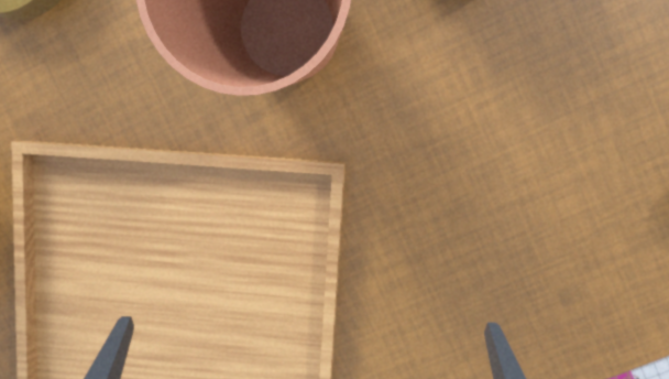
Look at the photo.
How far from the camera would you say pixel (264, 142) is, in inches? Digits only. 12
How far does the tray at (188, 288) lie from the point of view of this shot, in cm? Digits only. 31
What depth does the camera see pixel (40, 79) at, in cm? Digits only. 31
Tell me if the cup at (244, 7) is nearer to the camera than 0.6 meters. Yes.
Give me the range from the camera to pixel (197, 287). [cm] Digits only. 31
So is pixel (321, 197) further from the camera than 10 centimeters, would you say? Yes.
